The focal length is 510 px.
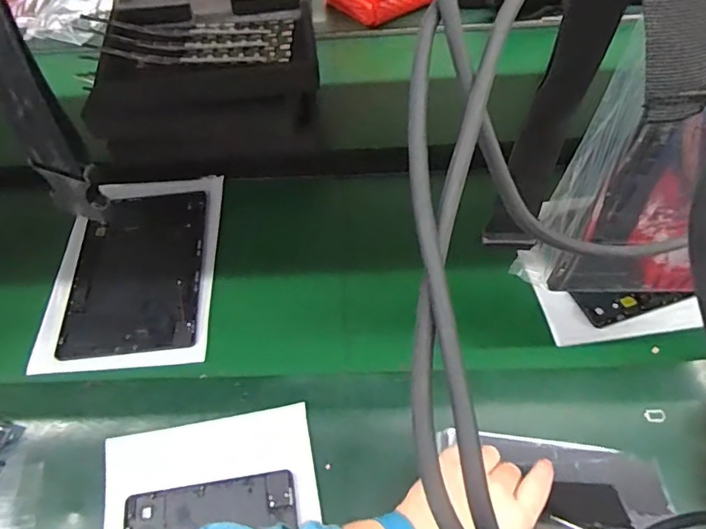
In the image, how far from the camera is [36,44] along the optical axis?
34.76 inches

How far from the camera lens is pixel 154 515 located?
456 mm

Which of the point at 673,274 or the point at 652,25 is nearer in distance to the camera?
the point at 652,25

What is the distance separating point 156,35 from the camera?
723mm

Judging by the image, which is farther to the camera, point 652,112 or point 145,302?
point 145,302

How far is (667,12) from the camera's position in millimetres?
184

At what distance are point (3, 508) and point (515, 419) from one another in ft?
1.607

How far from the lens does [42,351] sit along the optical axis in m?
0.545

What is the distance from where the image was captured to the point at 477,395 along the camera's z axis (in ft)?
1.679

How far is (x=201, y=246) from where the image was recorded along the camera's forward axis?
63.2 centimetres

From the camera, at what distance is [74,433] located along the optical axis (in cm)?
49.5

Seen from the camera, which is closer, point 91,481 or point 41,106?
point 41,106

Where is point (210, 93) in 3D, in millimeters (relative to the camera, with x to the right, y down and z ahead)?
(-202, -240, 714)

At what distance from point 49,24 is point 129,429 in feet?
2.685

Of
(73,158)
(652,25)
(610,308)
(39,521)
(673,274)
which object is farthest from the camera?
(610,308)

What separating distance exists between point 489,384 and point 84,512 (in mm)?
404

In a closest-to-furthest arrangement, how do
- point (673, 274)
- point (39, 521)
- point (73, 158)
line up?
1. point (73, 158)
2. point (673, 274)
3. point (39, 521)

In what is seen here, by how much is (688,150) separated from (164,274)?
52.3 cm

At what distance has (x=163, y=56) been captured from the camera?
0.712 metres

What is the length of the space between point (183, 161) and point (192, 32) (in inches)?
7.84

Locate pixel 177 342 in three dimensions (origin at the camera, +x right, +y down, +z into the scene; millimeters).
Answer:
(-192, 85, 550)

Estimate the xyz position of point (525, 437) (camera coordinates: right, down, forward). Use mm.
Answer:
(160, 162, 488)

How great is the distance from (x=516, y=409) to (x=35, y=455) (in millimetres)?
468
